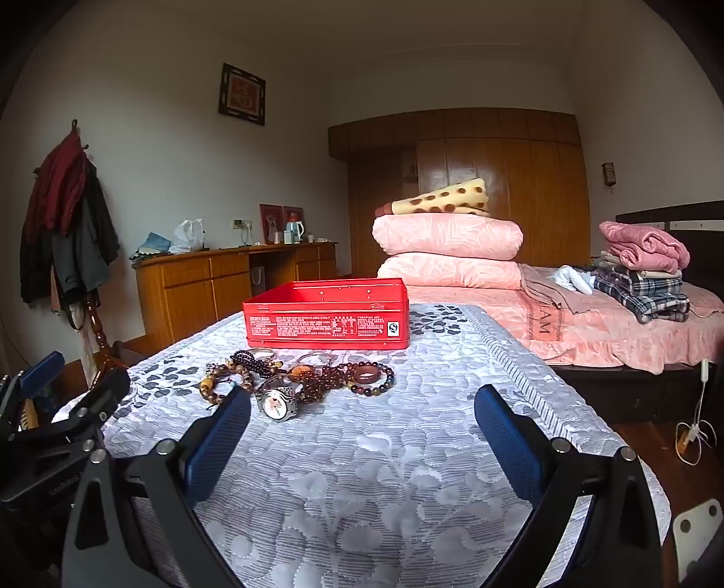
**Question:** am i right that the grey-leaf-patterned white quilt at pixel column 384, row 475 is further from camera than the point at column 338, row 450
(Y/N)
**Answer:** N

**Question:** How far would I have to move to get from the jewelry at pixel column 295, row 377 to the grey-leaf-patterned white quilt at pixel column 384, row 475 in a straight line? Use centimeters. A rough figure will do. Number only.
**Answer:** 17

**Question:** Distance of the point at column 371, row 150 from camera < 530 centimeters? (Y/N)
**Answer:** Y

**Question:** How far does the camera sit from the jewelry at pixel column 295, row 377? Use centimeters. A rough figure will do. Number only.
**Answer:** 30

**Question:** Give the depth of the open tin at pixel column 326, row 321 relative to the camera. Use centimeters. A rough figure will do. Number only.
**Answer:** 38

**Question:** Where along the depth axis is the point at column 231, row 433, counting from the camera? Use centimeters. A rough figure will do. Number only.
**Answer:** 9

